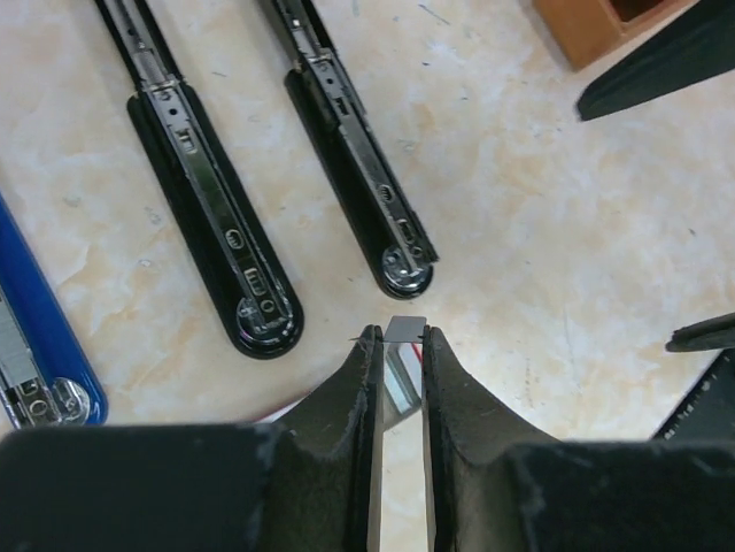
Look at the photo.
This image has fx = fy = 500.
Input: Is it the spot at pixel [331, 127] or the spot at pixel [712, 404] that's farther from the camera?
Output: the spot at pixel [712, 404]
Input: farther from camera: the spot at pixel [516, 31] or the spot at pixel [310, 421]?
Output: the spot at pixel [516, 31]
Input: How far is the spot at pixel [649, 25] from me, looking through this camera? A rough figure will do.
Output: 34 cm
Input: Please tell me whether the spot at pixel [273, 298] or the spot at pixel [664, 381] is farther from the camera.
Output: the spot at pixel [664, 381]
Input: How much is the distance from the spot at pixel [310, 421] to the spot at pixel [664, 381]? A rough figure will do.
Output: 36 cm
